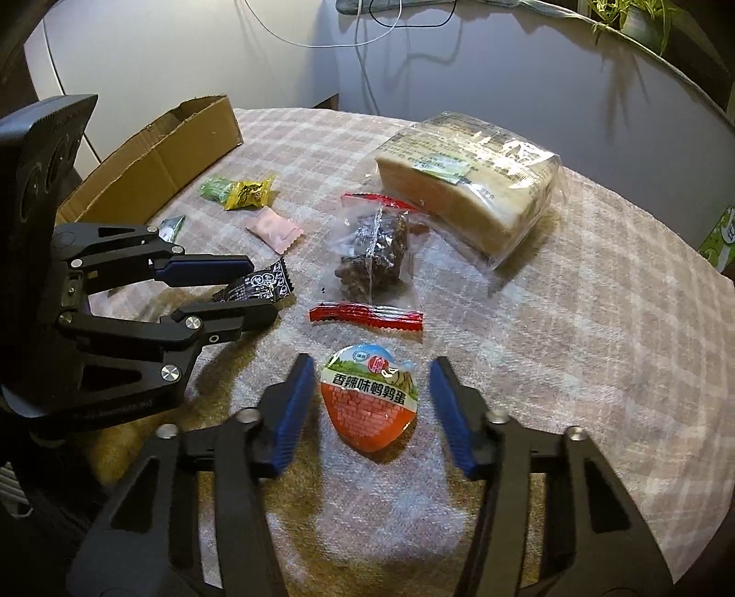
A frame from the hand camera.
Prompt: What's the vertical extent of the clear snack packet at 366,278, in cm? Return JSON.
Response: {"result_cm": 2.6}

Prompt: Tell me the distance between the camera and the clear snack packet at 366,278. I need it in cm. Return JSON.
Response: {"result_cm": 13.5}

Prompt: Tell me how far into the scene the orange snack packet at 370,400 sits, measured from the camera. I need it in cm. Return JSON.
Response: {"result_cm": 10.1}

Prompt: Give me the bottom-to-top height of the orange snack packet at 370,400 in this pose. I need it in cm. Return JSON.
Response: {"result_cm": 1.8}

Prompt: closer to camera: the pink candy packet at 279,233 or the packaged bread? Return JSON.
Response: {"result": "packaged bread"}

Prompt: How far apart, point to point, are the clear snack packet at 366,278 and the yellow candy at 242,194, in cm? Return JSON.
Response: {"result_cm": 13.8}

